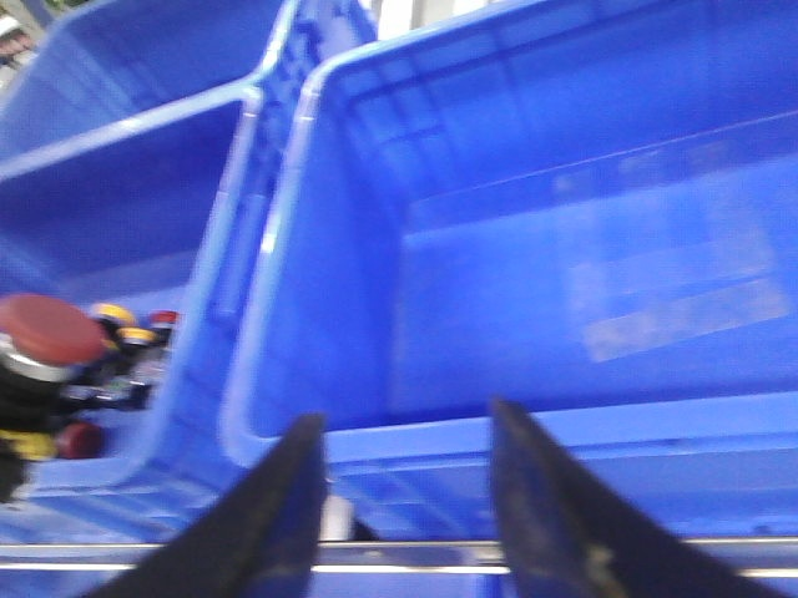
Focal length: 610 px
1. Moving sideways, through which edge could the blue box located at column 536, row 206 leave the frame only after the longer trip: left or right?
left
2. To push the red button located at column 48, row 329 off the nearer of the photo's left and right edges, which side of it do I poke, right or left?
right
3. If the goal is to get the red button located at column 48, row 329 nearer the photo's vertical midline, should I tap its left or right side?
left
